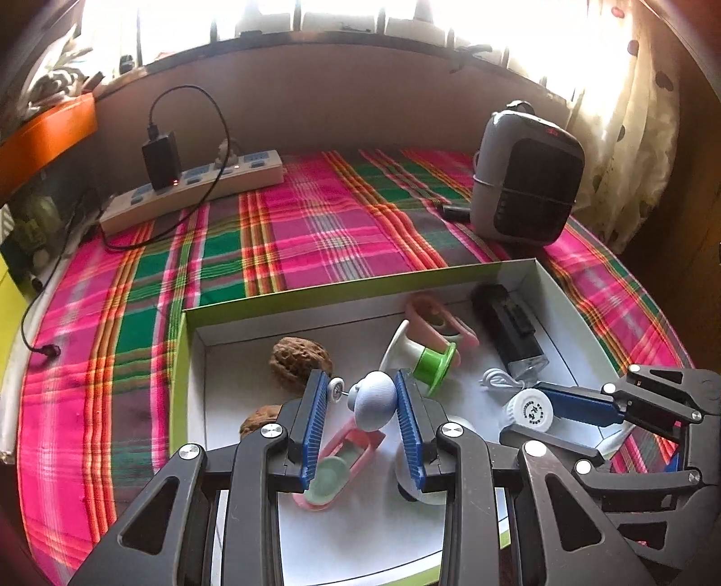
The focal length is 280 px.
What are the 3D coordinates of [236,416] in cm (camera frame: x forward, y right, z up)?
(12.7, -6.4, -5.8)

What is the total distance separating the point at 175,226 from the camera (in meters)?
0.239

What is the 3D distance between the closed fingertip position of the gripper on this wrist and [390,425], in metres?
0.030

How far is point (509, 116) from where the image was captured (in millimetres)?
167

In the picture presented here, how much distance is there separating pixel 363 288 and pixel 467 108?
508 mm

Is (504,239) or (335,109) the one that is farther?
(335,109)

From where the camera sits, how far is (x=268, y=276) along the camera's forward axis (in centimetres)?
19.5

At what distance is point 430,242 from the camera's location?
0.241 meters

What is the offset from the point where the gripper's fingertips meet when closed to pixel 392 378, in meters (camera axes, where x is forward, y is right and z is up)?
(-0.007, 0.015, 0.002)

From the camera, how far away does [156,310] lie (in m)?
0.168

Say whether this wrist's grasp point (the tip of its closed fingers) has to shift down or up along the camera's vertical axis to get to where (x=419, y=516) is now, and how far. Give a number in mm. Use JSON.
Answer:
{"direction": "down", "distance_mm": 64}

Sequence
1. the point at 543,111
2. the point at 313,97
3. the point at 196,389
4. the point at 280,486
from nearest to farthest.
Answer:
the point at 280,486
the point at 196,389
the point at 313,97
the point at 543,111

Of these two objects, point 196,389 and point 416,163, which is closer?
point 196,389

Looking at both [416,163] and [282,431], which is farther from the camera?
[416,163]

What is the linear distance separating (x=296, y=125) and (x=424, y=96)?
0.237 metres

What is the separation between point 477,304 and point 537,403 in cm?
8.2

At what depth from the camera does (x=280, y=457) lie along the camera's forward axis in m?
0.070

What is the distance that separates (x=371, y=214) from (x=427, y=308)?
140 mm

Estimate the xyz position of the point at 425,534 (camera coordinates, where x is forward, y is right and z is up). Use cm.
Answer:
(9.4, 3.1, -10.6)

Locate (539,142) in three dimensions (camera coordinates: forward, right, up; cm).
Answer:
(16.7, 15.1, 13.8)

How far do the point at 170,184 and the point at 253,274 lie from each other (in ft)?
0.692

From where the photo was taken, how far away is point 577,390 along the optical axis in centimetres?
10.9

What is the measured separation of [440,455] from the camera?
71 mm

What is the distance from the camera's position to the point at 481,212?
22.8cm

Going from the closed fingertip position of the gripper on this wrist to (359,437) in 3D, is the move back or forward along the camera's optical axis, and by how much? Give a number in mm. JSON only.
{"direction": "back", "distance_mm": 22}

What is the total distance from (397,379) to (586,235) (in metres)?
0.412

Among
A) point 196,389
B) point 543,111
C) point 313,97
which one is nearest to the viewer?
point 196,389
